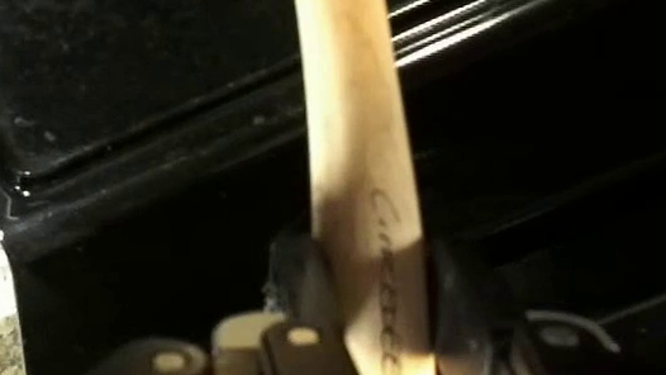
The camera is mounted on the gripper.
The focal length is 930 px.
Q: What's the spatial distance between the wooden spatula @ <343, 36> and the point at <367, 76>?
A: 8 millimeters
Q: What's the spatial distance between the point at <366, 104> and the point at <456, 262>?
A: 31 millimeters
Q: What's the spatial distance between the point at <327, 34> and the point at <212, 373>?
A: 68 millimeters
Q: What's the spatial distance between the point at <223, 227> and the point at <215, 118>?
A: 45 millimeters
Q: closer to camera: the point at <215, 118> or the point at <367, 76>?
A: The point at <367, 76>
